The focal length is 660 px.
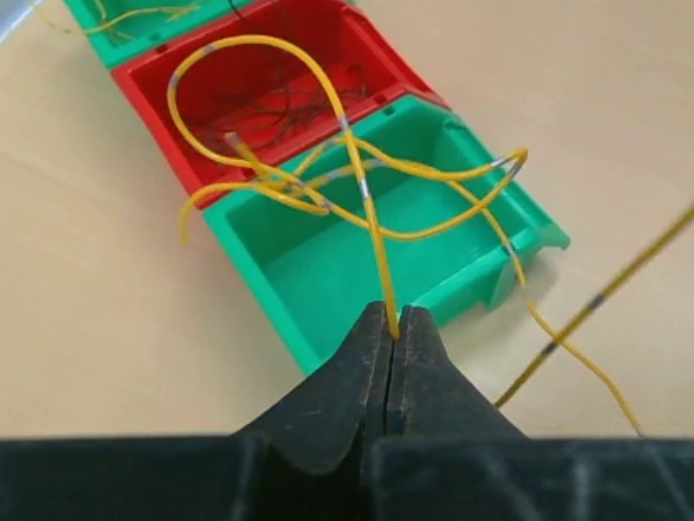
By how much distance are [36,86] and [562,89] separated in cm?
39.6

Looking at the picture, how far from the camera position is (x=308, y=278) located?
42.8cm

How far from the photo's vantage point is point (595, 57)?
491 millimetres

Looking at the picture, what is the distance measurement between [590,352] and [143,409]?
271 millimetres

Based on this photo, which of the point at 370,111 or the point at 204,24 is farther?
the point at 204,24

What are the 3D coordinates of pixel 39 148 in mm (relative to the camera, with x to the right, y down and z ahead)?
(-217, -80, 492)

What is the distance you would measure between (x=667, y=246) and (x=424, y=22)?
10.12 inches

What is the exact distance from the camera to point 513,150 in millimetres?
461

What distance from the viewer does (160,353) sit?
16.45 inches

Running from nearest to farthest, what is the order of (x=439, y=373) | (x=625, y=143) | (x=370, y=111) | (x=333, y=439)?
(x=333, y=439), (x=439, y=373), (x=370, y=111), (x=625, y=143)

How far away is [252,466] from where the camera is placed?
4.0 centimetres

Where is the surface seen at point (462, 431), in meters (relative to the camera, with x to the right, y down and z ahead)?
(0.014, 0.020, 0.077)

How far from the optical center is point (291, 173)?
383mm

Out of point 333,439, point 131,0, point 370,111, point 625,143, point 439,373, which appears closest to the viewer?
point 333,439

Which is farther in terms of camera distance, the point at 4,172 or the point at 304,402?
the point at 4,172

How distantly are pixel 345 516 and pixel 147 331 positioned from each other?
0.39 m

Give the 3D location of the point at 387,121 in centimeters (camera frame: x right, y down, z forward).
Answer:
(2.4, -8.2, 39.0)

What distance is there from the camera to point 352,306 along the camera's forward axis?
0.42 metres

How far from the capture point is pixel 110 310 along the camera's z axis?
0.43 metres

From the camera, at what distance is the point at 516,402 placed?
385 millimetres

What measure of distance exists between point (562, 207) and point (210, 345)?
9.74 inches

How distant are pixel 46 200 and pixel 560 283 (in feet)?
1.15

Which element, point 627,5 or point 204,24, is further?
point 627,5
